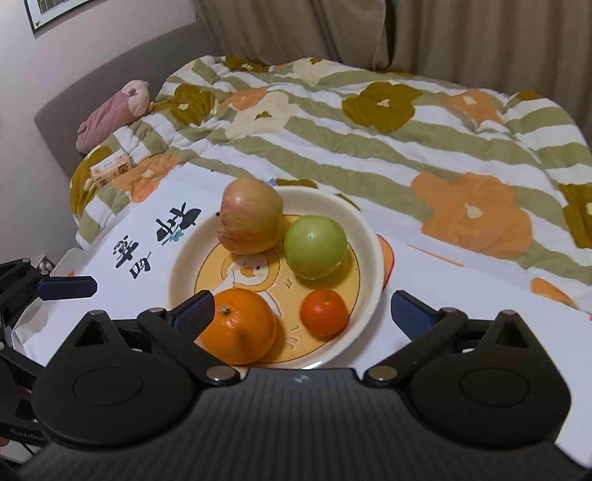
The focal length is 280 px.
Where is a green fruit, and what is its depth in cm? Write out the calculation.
Location: (315, 242)
Edges: (315, 215), (315, 279)
Apparent span = 279 - 215 = 64 px
Physical span ≈ 5.4 cm
Depth = focal length * physical span / apparent span = 280 * 5.4 / 64 = 23.6 cm
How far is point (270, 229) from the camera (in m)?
0.249
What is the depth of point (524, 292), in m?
0.201
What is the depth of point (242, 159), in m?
0.771
